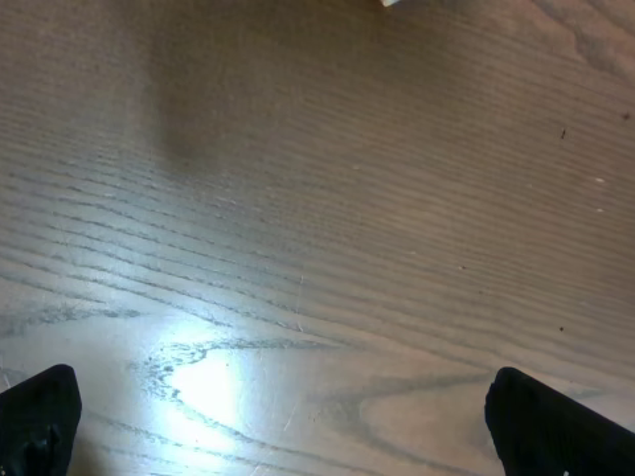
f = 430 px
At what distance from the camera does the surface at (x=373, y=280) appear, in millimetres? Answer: 241 mm or so.
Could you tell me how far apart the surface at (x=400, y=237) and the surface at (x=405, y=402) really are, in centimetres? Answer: The distance is about 10.7 cm.
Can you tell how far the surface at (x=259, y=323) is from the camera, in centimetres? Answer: The surface at (x=259, y=323) sits about 23.1 cm away.
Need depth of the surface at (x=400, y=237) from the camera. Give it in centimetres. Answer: 23.8 cm.
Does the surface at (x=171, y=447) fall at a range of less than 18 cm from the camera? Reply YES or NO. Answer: NO
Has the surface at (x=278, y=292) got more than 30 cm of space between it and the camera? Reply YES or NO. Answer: NO
